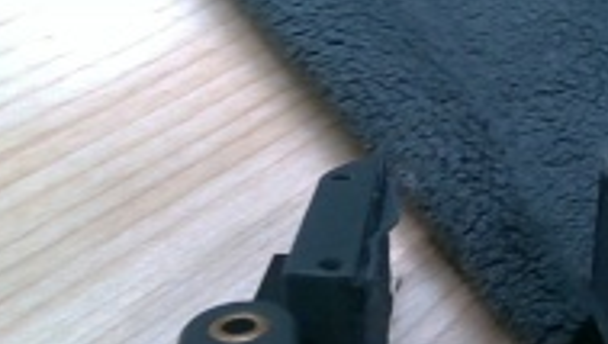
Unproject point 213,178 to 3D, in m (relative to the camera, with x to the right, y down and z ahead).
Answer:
(-0.016, 0.001, 0.130)

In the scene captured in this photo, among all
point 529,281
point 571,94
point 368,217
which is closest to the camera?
point 368,217

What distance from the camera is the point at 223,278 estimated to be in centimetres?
11.9

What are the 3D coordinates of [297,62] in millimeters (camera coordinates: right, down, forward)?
(-1, -22, 144)

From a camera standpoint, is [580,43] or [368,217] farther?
[580,43]

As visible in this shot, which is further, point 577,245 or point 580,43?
point 580,43

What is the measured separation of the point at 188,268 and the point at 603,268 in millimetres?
67

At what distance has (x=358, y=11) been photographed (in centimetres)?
14.8

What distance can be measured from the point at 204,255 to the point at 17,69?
5.5 centimetres

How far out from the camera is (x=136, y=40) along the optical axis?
5.85 inches

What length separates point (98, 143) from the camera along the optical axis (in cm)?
13.5

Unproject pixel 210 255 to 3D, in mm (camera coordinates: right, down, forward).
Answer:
(-15, 14, 122)

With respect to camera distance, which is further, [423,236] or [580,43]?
[580,43]

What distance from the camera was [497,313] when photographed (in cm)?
11.4

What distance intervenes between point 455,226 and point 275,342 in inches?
2.36

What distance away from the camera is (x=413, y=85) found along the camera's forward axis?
0.14 m

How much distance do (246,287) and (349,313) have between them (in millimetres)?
48

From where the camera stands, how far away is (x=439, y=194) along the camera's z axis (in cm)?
12.4

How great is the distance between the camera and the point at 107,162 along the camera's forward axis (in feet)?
0.43

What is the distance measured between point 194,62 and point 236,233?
4.0 centimetres

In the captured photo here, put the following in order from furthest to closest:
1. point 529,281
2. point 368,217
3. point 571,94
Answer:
point 571,94 > point 529,281 > point 368,217

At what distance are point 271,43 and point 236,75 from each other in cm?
1.1

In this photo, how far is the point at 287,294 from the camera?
73 millimetres
